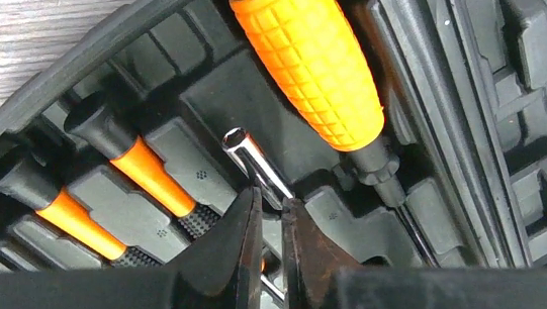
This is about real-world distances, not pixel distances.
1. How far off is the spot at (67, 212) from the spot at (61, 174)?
around 12 millimetres
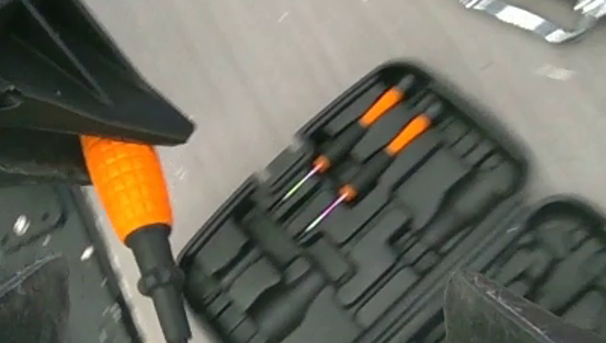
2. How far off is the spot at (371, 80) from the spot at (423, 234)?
around 122 millimetres
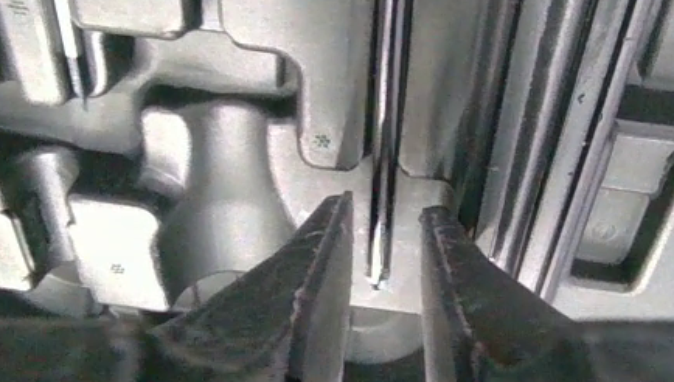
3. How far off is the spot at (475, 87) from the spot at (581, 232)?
around 46 millimetres
